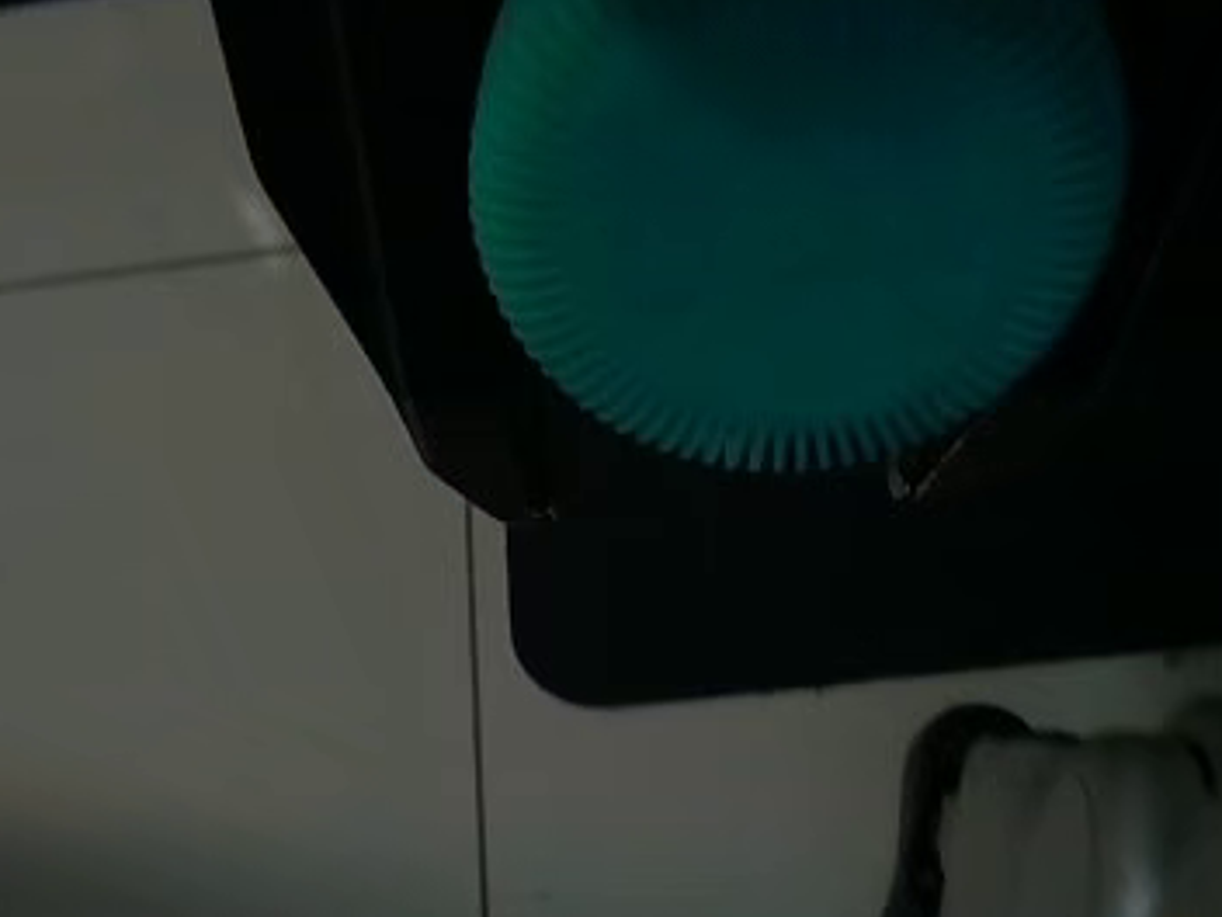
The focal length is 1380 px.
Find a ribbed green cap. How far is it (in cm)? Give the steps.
Location: (800, 126)
Edge pixels: (473, 145), (1130, 145)
Size in pixels = 1130 − 473 = 657 px
Physical size ≈ 3.3 cm
Depth = focal length × physical size ÷ size in pixels = 1380 × 3.3 ÷ 657 = 6.9 cm
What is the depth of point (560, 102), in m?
0.067
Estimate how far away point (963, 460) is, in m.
0.093
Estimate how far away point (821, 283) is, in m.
0.072
